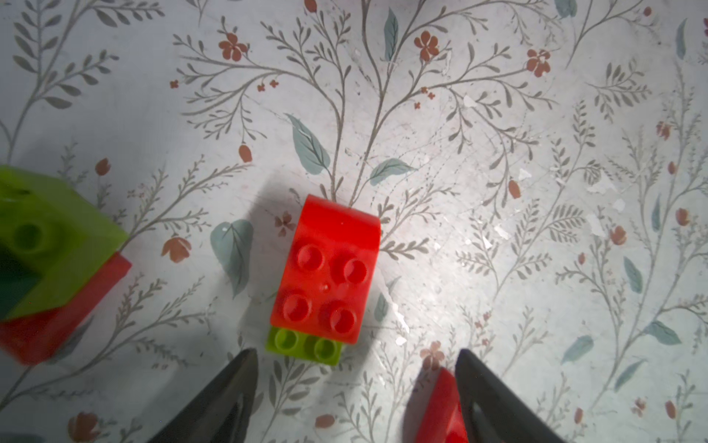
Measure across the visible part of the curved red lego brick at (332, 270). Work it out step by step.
True span ≈ 3.1 cm
Endpoints: (287, 259), (371, 280)
Apparent span = √((371 − 287)² + (280 − 259)²) = 87 px
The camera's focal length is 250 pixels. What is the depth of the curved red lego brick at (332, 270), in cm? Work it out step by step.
Distance = focal length × true span ÷ apparent span = 250 × 3.1 ÷ 87 = 8.9 cm
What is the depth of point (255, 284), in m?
0.12
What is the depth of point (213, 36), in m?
0.12
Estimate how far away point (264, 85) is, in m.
0.13
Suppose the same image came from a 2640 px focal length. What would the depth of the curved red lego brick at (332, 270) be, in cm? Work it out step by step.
Distance = focal length × true span ÷ apparent span = 2640 × 3.1 ÷ 87 = 94.1 cm
